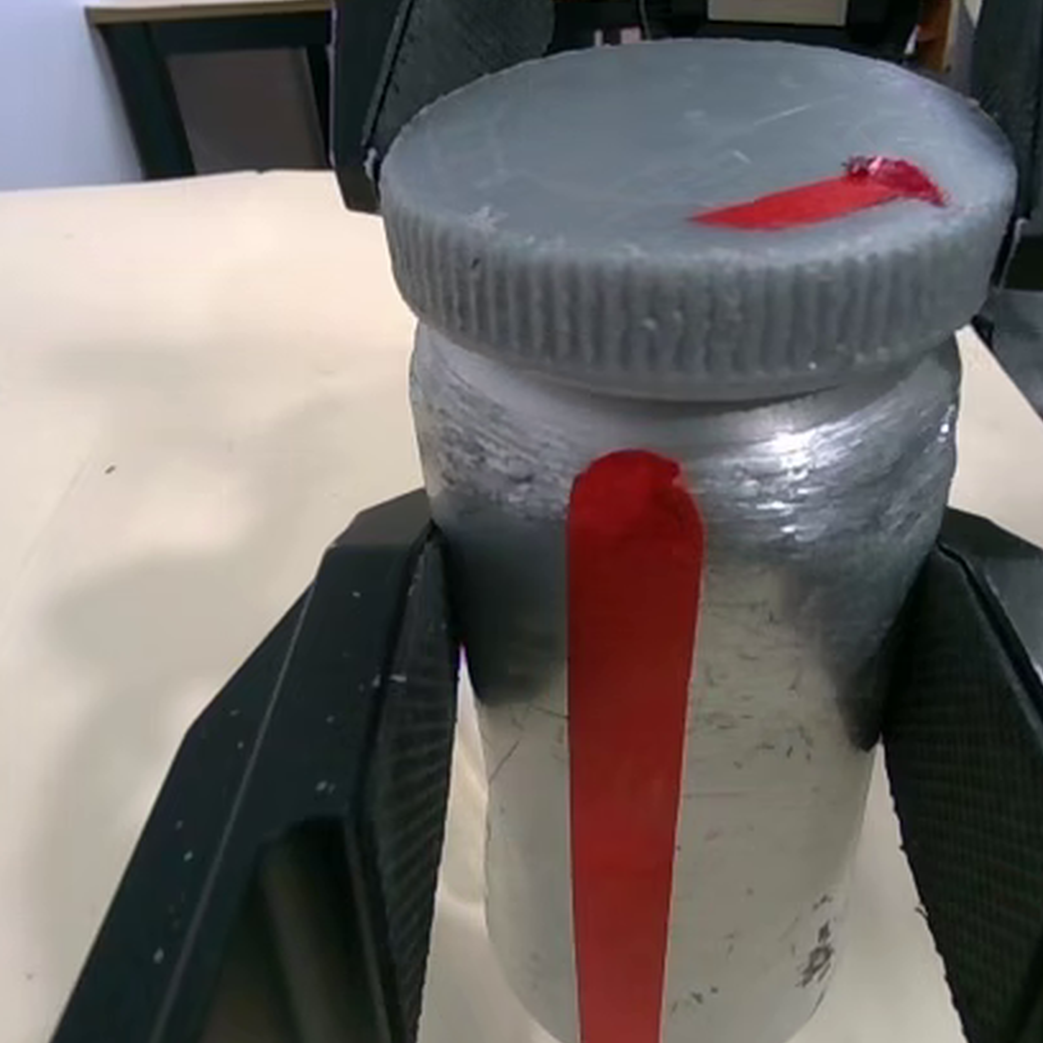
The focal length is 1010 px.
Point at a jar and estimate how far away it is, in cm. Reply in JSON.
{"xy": [668, 683], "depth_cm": 7.5}
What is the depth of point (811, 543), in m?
0.069
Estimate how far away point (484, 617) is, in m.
0.083
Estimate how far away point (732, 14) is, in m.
0.142
